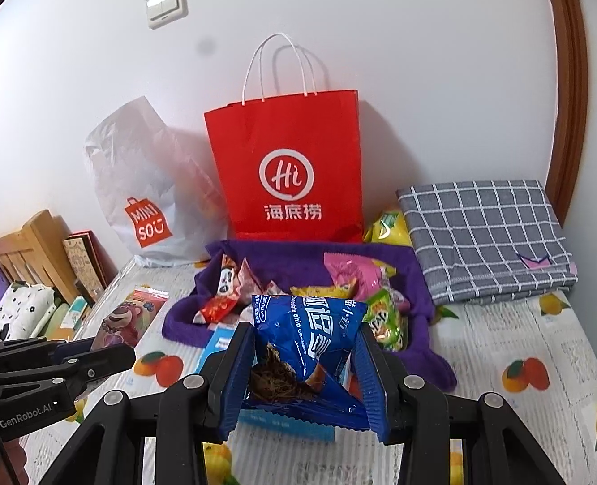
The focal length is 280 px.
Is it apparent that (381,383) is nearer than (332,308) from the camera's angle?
Yes

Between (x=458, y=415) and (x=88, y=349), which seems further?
(x=88, y=349)

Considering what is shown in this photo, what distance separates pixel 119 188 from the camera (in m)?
0.404

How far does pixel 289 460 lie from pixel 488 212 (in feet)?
1.628

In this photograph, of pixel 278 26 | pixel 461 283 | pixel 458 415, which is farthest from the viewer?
pixel 278 26

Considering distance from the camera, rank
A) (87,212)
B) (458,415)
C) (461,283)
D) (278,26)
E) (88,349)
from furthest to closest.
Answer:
(87,212) → (278,26) → (461,283) → (88,349) → (458,415)

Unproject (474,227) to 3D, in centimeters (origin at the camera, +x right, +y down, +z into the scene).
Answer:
(30.5, -3.1, 41.1)

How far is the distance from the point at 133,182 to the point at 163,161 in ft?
0.207

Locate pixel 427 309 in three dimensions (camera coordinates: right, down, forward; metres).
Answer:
(0.160, 0.081, 0.308)

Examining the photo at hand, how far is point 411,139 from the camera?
45.7 centimetres

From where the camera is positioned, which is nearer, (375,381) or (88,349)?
(375,381)

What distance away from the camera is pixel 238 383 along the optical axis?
8.3cm

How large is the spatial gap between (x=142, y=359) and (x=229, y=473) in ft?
0.697

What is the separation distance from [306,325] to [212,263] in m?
0.374

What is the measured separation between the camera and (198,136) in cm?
50.7

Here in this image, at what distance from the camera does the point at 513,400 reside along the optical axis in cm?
20.8

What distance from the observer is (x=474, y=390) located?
0.237 metres

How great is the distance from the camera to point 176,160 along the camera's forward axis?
425 millimetres

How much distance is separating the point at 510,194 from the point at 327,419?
0.539 metres

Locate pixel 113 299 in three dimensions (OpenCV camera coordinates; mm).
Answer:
(-367, 106, 448)

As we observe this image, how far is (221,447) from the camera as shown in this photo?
0.742ft

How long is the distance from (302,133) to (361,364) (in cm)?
34.2

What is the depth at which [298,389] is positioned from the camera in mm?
98
